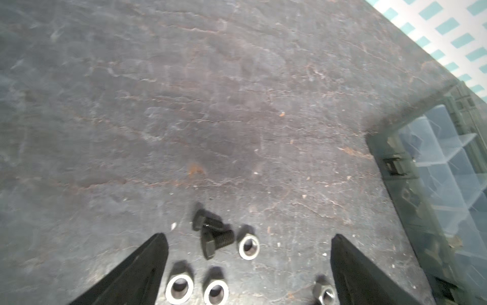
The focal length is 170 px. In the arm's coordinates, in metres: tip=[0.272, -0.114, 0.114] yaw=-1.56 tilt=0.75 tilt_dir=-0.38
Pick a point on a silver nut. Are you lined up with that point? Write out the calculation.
Silver nut: pixel (249, 245)
Going straight down, the gripper lands at: (214, 217)
Offset right in the image ≈ 0.043 m
Offset up in the image ≈ -0.031 m
Image right, in the arm's axes = (cos(yaw), sin(yaw)) = (cos(-1.56), sin(-1.56)) = (0.011, -1.000)
Image up, in the arm's axes = (-sin(yaw), cos(yaw)) = (1.000, 0.011)
Move = offset right × image right + offset up × image up = 0.043 × (0.011, -1.000) + (-0.031) × (1.000, 0.011) = (-0.031, -0.043) m
Goal = tip + move = (0.272, -0.114) + (-0.031, -0.043) = (0.241, -0.157) m
Distance to move = √((-0.031)² + (-0.043)²) = 0.053 m
Lined up (within 0.02 m)? 0.053 ≥ 0.02, so no
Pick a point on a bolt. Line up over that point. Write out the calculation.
Bolt: pixel (219, 240)
Going straight down, the gripper lands at: (214, 217)
Offset right in the image ≈ 0.005 m
Offset up in the image ≈ -0.021 m
Image right, in the arm's axes = (cos(yaw), sin(yaw)) = (cos(-1.56), sin(-1.56)) = (0.011, -1.000)
Image up, in the arm's axes = (-sin(yaw), cos(yaw)) = (1.000, 0.011)
Move = offset right × image right + offset up × image up = 0.005 × (0.011, -1.000) + (-0.021) × (1.000, 0.011) = (-0.021, -0.005) m
Goal = tip + move = (0.272, -0.114) + (-0.021, -0.005) = (0.251, -0.119) m
Distance to move = √((-0.021)² + (-0.005)²) = 0.022 m
Lined up to begin with (within 0.02 m)? 0.022 ≥ 0.02, so no
